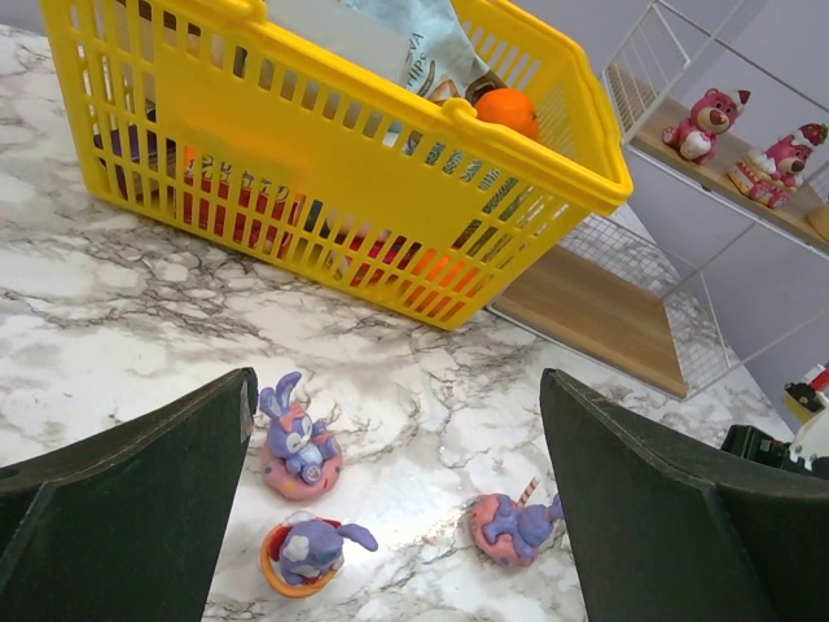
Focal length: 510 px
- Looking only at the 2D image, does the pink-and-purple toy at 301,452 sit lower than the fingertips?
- Yes.
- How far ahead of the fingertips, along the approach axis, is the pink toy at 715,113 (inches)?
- 13.1 inches.
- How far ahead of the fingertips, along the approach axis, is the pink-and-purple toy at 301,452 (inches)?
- 3.2 inches.
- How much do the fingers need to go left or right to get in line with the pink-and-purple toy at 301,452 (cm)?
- 7.9 centimetres left.
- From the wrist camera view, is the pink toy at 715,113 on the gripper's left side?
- No.
